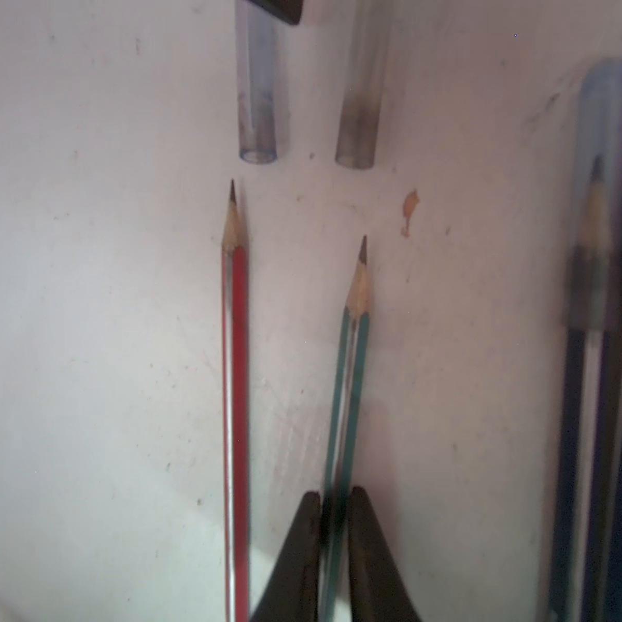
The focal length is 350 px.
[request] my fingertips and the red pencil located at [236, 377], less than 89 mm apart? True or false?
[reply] True.
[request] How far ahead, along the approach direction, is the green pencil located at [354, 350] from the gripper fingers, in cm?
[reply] 1.8 cm.
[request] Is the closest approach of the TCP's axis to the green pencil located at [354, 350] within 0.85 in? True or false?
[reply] False.
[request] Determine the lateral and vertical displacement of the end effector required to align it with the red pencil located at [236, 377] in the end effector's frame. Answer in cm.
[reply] 3.2 cm left; 2.1 cm up.
